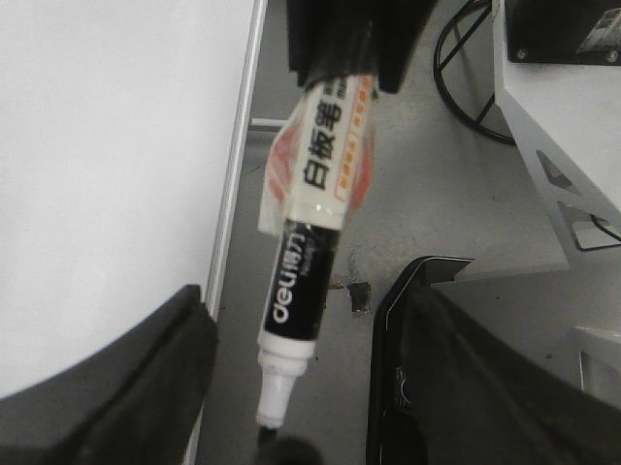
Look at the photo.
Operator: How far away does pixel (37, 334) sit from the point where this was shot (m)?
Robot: I'd say 0.299 meters.
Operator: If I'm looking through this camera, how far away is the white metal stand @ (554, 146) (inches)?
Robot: Roughly 15.6 inches from the viewpoint.
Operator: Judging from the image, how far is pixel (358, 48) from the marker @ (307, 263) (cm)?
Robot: 5.4 centimeters
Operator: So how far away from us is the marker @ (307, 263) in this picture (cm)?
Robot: Looks like 11.8 centimeters.
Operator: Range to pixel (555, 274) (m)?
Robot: That's 0.563 meters.
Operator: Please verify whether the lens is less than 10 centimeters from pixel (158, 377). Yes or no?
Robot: Yes
